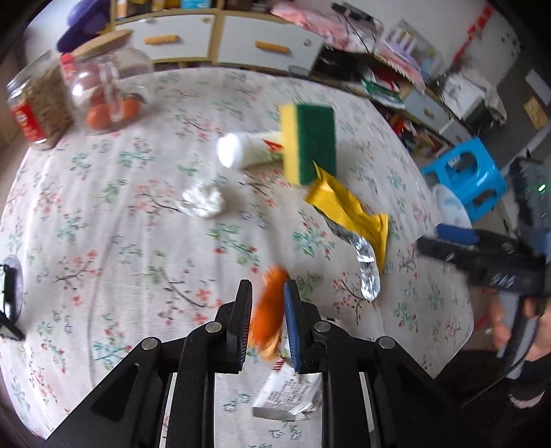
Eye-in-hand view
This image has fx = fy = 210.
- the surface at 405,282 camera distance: 0.209m
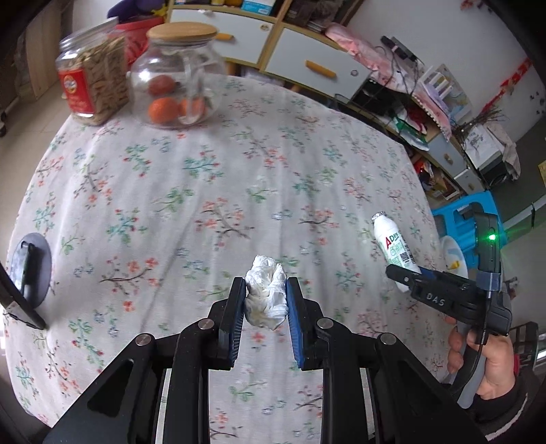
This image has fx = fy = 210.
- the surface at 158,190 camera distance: 0.179m
